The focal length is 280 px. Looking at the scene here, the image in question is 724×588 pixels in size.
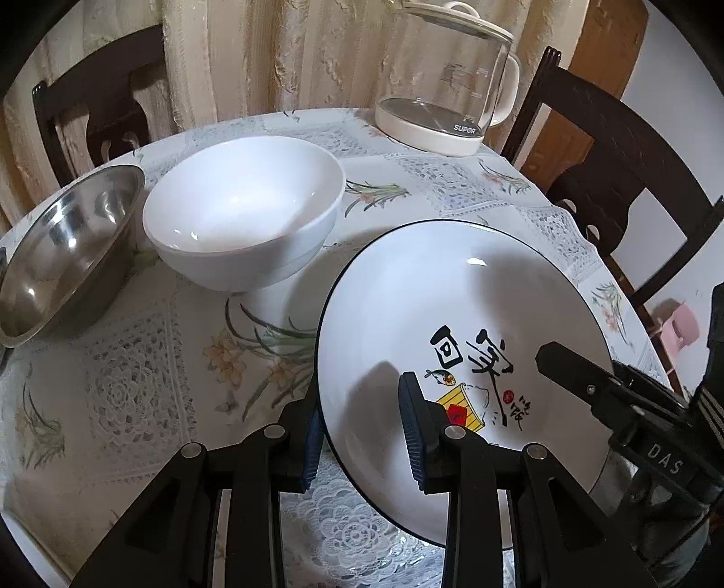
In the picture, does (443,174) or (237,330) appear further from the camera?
(443,174)

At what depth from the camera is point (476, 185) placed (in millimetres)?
259

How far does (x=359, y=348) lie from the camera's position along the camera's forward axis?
12.5 cm

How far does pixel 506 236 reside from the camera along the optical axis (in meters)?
0.161

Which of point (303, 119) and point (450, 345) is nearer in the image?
point (450, 345)

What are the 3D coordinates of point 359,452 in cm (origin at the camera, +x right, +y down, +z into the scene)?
(-0.1, 5.7, 9.8)

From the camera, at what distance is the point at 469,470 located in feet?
0.198

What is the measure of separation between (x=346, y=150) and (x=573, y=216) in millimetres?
401

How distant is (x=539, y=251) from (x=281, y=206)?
8.93 inches

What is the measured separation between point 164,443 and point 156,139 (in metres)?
0.659

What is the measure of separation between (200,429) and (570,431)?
200 millimetres

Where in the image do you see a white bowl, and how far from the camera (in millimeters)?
[244,212], 176 millimeters

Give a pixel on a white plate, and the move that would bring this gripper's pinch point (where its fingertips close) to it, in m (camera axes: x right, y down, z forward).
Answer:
(475,294), offset (0.071, -0.042, 0.033)

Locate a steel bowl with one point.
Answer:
(59, 253)

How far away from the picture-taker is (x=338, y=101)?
557 millimetres

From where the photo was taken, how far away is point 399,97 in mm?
314

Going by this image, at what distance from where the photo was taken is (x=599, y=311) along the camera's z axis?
19.4 cm

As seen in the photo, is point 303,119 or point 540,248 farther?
point 303,119

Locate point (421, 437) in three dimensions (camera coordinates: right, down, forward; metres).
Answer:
(0.018, 0.041, 0.078)

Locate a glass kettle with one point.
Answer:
[447,91]

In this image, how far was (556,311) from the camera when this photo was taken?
153 mm
